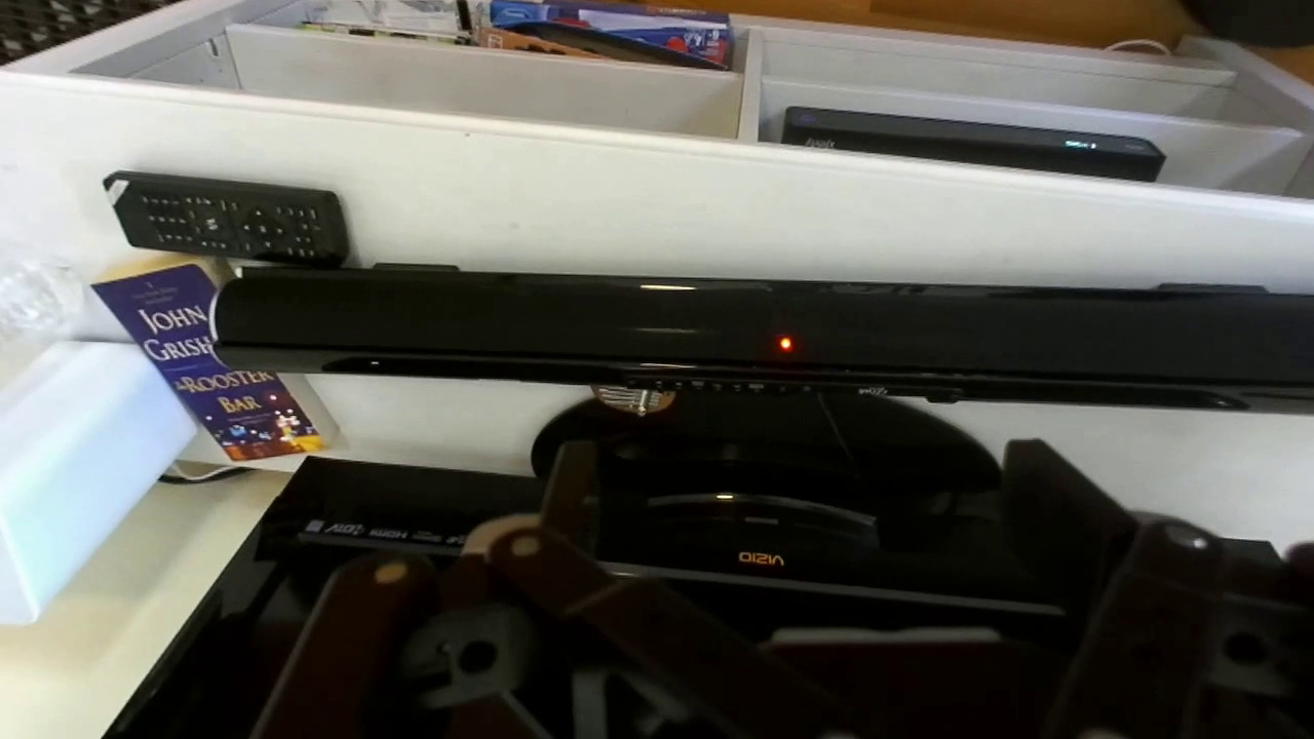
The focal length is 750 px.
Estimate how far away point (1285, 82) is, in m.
0.78
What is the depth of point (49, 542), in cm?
55.7
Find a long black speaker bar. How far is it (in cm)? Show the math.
Position in the image: (534, 318)
Endpoints: (762, 391), (766, 280)
Size in pixels = sqrt((766 - 762)**2 + (391 - 280)**2) = 111 px
Real size ~ 7.5 cm
Distance = focal length * real size / size in pixels = 750 * 7.5 / 111 = 50.7 cm
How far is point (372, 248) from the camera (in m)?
0.57
